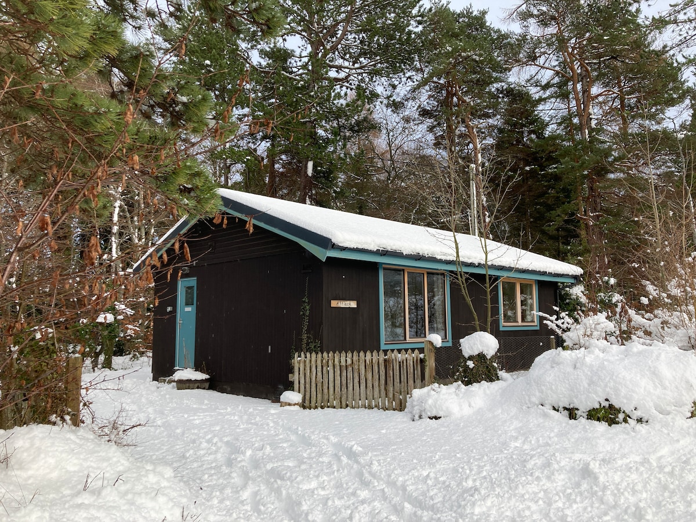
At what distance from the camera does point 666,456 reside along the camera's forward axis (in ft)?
15.9

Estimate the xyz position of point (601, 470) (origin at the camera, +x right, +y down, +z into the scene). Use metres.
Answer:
(2.15, 1.77, 4.51)

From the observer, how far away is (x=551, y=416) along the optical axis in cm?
600

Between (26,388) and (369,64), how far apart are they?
66.0ft

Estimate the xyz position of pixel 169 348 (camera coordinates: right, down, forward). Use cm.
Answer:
(-429, 211, 1283)

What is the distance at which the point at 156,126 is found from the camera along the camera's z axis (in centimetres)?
537

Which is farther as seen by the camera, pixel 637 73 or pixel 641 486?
pixel 637 73

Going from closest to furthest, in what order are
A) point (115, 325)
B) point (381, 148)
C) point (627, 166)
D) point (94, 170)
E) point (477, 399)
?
point (94, 170) → point (477, 399) → point (115, 325) → point (627, 166) → point (381, 148)

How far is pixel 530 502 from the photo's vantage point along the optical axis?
4.18 m

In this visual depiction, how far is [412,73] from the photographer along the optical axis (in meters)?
22.9

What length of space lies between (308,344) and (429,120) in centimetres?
1939

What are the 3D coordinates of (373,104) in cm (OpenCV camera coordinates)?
(105, -653, 2219)

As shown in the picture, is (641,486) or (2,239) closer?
(2,239)

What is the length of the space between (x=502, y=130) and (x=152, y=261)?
26.0 metres

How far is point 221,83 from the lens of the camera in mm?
19406

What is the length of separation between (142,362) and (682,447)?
16976 millimetres

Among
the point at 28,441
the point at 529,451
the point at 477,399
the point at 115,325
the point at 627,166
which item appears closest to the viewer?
the point at 28,441

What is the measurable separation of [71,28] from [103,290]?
215 cm

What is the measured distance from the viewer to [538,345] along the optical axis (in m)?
14.1

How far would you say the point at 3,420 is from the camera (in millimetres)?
4496

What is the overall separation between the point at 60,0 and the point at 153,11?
2.22 meters

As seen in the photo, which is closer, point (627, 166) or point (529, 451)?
point (529, 451)

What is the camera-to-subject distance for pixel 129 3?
5891 mm
